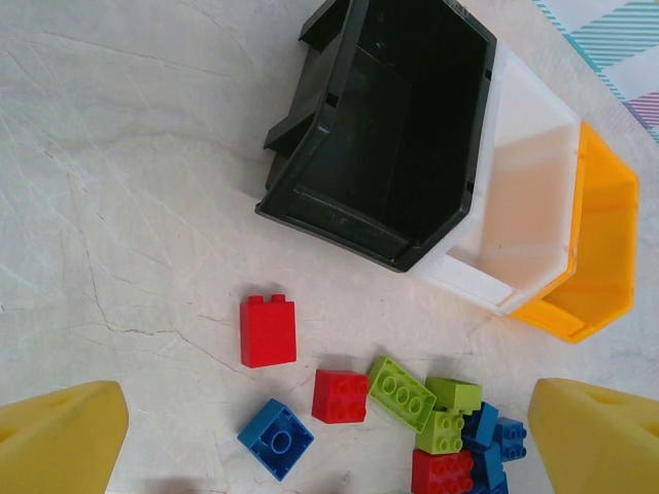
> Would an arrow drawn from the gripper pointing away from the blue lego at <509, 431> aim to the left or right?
Left
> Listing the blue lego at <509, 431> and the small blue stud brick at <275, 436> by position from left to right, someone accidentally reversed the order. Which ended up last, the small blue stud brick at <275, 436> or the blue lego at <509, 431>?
The small blue stud brick
